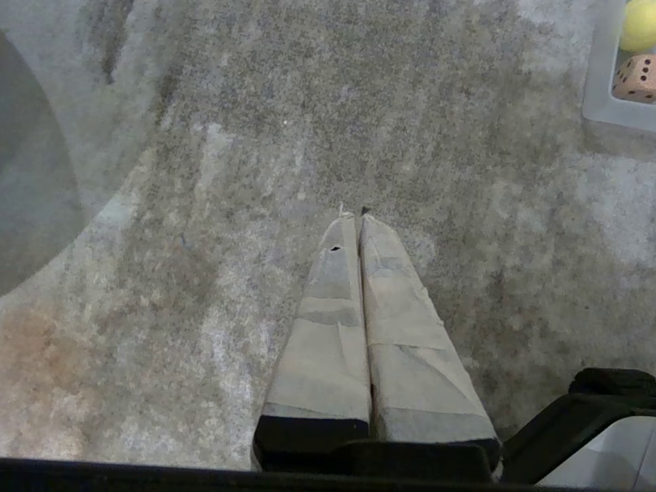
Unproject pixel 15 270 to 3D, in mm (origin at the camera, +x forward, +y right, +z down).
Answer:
(602, -440, 34)

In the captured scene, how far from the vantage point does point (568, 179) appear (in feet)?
2.013

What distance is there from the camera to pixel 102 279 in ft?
1.968

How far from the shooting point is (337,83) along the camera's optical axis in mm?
627

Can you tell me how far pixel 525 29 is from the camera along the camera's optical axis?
635 mm

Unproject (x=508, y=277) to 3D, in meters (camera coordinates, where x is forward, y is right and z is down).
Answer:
(0.601, 0.242, 0.043)

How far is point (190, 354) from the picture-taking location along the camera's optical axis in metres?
0.590

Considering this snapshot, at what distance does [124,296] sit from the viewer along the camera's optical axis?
0.598 meters

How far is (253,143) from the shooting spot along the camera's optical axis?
0.618 m

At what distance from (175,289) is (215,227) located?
10.1 cm

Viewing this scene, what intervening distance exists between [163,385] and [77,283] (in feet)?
0.611

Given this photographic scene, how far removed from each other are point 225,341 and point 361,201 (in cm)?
26.7

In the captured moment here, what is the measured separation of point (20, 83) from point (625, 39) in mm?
838

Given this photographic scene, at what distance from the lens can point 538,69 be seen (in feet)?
2.064

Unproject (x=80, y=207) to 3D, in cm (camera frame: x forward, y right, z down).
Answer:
(61.0, -34.9, -5.4)

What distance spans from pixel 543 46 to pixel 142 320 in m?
0.679

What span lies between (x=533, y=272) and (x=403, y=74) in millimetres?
328

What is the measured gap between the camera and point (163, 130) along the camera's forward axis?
0.620 metres
